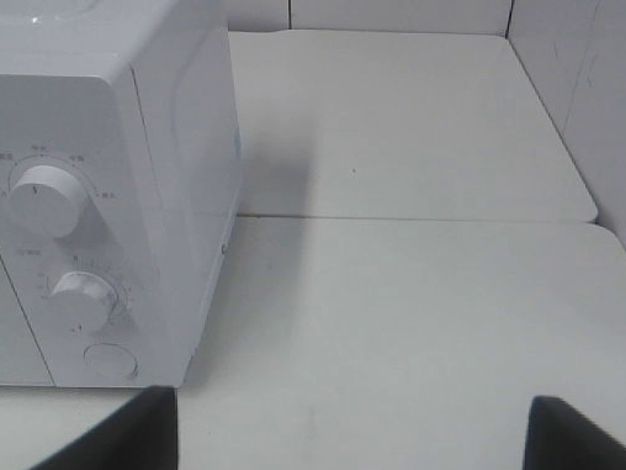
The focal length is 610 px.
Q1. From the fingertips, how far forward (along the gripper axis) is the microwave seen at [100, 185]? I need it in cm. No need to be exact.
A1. 24 cm.

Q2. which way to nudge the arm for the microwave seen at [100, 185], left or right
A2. Left.

